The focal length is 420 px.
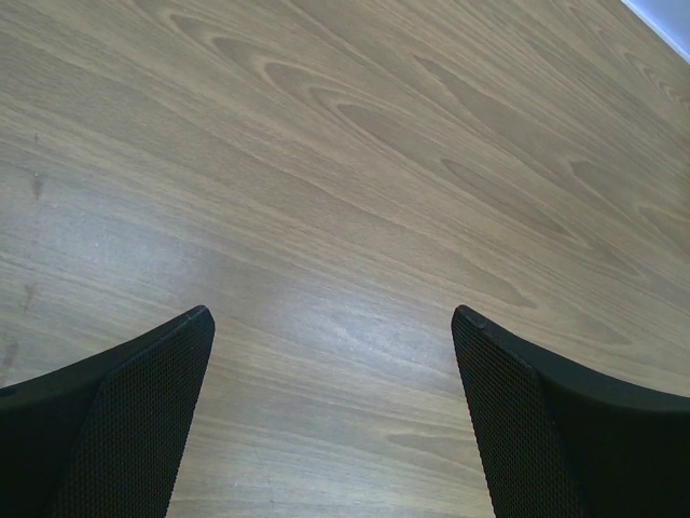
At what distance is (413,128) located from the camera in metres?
0.33

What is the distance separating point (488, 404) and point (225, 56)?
10.44 inches

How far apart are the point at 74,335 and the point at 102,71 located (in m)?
0.15

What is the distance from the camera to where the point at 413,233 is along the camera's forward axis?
1.052 feet

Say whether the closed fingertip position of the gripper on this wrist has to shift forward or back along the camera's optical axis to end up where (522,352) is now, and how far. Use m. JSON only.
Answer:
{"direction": "back", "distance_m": 0.050}

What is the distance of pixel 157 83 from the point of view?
25.5 cm

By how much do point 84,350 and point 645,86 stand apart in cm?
60.1

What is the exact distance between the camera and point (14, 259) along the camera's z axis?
215 millimetres

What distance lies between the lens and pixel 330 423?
27.6cm

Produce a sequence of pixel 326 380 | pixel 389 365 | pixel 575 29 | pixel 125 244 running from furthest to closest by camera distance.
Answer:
pixel 575 29
pixel 389 365
pixel 326 380
pixel 125 244

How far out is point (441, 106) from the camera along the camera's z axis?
347 millimetres

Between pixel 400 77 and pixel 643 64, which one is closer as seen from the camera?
pixel 400 77

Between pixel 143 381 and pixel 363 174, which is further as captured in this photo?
pixel 363 174

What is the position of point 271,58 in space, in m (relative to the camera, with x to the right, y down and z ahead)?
(-0.053, -0.141, 0.288)

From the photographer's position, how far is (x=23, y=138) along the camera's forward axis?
22.3 cm

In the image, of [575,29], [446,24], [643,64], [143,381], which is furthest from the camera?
[643,64]

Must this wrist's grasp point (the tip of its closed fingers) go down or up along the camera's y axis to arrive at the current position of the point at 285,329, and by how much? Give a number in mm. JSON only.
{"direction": "down", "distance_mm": 23}

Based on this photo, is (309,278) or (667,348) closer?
(309,278)

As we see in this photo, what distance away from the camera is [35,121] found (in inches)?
8.88

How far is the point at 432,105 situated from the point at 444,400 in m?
0.23

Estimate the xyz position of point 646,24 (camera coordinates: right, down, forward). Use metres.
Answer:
(0.355, -0.285, 0.497)

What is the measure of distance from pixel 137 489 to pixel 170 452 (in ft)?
0.06

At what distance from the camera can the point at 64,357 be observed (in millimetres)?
219

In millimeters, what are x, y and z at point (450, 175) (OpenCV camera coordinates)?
(83, -72, 342)

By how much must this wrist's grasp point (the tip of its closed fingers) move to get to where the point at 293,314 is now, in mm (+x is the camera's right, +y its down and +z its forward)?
(-29, 14, 125)

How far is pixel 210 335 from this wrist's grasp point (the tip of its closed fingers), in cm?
4.3

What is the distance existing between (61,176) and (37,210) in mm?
22
